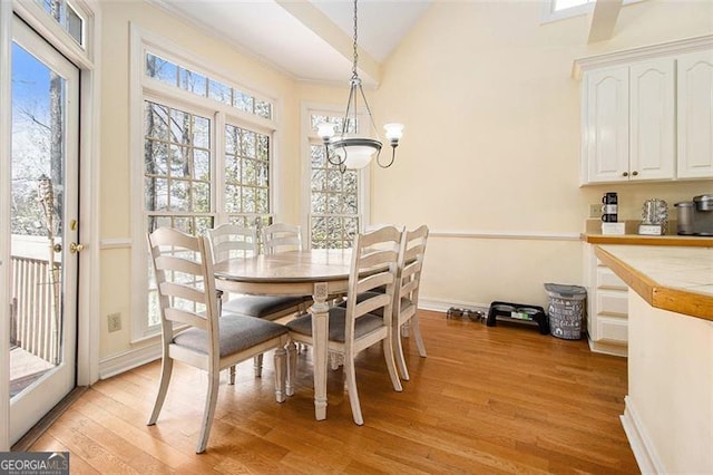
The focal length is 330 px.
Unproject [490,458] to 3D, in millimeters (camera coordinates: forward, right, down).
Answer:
(1459, 596, 983)

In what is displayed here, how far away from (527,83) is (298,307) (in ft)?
10.3

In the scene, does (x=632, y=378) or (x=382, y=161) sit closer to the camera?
(x=632, y=378)

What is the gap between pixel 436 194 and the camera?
381 cm

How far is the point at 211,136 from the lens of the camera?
3.07m

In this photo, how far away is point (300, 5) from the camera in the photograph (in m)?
2.85

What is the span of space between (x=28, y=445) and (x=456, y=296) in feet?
11.3

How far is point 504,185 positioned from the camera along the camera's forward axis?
3.46 metres

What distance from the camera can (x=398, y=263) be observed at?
2027 millimetres

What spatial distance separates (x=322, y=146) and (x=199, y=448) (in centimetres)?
340

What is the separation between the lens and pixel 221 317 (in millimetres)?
2012

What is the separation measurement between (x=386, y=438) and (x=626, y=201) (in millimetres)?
2994

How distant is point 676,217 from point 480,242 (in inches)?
62.7

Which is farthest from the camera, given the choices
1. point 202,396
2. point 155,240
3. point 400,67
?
point 400,67

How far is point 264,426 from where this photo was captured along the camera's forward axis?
1688 mm

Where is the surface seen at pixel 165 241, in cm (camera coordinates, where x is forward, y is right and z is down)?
(156, -91, 2)

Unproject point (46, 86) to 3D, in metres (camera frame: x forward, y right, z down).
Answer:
(1.81, -1.71, -0.83)

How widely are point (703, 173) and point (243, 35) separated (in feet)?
13.0

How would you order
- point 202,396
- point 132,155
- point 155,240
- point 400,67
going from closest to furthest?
point 155,240 < point 202,396 < point 132,155 < point 400,67

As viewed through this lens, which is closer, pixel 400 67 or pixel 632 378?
pixel 632 378

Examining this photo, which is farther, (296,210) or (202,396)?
(296,210)

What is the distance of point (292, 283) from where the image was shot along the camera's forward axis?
1679mm

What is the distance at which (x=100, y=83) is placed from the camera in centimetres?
214
